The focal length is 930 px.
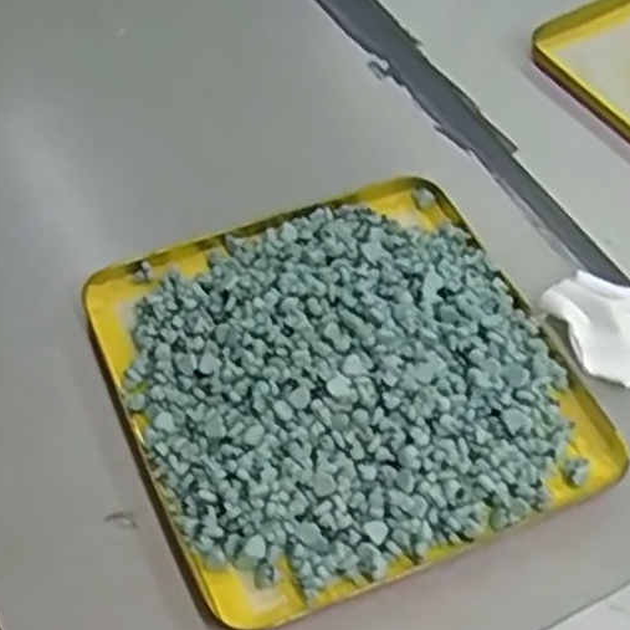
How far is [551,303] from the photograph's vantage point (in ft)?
1.85

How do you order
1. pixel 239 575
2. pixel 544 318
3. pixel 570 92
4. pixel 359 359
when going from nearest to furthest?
pixel 239 575
pixel 359 359
pixel 544 318
pixel 570 92

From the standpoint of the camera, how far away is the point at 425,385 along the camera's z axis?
49.8 cm

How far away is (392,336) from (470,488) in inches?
3.69

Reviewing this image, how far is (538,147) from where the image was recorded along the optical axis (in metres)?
0.67

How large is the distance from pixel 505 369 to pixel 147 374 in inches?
7.83

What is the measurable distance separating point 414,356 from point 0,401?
0.793 ft

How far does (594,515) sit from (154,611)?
9.17 inches

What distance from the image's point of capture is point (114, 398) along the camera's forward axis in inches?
20.52

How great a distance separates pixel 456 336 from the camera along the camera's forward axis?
52.7 cm

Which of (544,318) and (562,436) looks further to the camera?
(544,318)

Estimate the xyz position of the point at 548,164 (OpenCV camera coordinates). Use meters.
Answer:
(0.159, -0.102, 0.658)

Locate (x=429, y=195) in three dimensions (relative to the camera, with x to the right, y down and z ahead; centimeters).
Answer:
(7.4, -7.7, 61.7)

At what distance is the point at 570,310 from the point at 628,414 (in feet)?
0.24

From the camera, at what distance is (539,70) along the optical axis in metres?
0.71

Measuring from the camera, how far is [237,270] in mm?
554

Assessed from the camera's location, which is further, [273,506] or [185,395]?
[185,395]

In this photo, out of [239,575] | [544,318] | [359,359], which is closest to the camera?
[239,575]

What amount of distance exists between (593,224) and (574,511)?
0.711 ft

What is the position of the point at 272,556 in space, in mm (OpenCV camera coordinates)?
(-21, 120, 452)

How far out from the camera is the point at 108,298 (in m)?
0.56

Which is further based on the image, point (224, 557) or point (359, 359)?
point (359, 359)

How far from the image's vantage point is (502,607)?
45.3 centimetres
